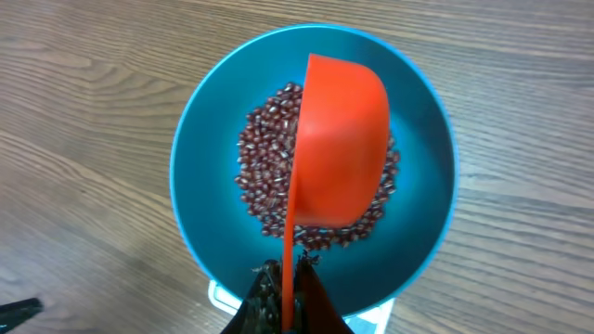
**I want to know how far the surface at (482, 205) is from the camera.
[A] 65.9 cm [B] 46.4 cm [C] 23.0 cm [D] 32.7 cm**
C

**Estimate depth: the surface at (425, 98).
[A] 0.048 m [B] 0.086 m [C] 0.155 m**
C

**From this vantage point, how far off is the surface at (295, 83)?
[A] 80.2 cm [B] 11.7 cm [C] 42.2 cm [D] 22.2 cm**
D

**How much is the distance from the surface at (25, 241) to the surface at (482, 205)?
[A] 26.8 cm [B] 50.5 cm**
B

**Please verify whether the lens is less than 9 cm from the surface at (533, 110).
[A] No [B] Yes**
A

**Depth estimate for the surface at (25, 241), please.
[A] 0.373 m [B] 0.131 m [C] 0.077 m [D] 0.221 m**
A

